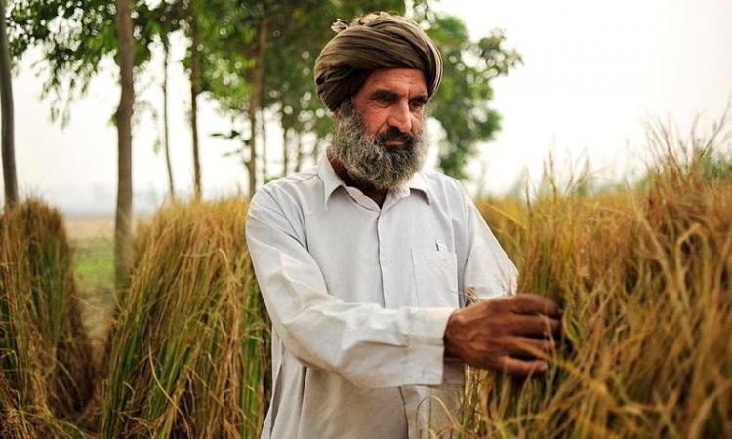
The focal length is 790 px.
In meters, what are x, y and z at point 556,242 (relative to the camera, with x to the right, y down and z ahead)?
(0.32, 0.04, 1.33)

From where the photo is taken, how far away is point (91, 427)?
147 inches

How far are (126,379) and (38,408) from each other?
1.31 feet

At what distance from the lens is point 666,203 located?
3.99ft

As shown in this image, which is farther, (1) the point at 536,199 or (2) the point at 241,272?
(2) the point at 241,272

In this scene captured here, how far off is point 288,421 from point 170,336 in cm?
135

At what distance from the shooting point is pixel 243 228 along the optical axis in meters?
3.51

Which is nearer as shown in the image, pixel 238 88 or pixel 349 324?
pixel 349 324

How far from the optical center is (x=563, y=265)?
130cm

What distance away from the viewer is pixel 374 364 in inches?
53.9

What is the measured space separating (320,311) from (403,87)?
2.51 feet

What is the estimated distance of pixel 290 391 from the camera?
1.88 m

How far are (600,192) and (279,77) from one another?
759cm

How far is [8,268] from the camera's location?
10.6 feet

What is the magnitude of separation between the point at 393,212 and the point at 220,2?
12.1ft

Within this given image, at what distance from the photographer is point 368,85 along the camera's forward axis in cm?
204

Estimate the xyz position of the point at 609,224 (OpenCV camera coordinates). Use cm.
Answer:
(40, 1, 130)

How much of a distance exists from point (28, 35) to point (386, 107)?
120 inches

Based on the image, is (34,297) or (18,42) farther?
(18,42)

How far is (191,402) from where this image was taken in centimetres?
312

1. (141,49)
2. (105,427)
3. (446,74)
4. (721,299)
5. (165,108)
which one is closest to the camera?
(721,299)

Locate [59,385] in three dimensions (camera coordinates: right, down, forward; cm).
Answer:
(-145, 78, 373)

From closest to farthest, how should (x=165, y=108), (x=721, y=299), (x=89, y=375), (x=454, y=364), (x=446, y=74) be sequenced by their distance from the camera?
(x=721, y=299)
(x=454, y=364)
(x=89, y=375)
(x=165, y=108)
(x=446, y=74)
